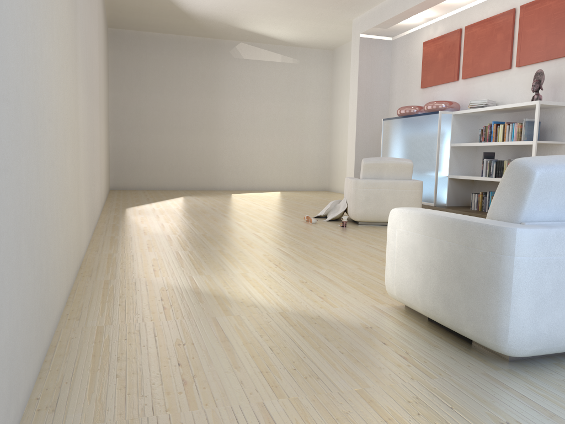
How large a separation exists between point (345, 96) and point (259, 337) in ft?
33.5

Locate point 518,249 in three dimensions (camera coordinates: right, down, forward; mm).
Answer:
(898, 144, 1859)

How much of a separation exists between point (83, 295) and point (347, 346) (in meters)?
1.57

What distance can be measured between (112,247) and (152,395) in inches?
113

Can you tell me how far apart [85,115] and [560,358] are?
381 centimetres

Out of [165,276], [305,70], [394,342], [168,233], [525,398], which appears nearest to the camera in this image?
[525,398]

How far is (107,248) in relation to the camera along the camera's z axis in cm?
423

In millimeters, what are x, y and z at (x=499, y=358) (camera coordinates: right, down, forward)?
(910, 612, 2051)

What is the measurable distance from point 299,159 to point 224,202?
422 centimetres

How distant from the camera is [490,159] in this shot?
6635 millimetres

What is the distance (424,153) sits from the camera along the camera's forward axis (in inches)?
295

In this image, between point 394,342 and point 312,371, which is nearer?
point 312,371

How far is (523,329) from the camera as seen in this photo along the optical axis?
1888 millimetres

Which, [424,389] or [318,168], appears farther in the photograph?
[318,168]

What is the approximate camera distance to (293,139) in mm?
12416

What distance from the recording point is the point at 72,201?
3.02 meters

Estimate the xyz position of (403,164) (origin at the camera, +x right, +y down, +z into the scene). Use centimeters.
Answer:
(150, -59, 608)

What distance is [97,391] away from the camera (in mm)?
1672

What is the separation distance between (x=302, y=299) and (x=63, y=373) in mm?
1386

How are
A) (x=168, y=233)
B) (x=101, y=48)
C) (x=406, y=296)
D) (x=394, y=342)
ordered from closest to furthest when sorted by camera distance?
(x=394, y=342), (x=406, y=296), (x=168, y=233), (x=101, y=48)

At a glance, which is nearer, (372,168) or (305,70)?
(372,168)

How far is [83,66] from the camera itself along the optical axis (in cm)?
392

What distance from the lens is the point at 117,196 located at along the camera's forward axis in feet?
31.3
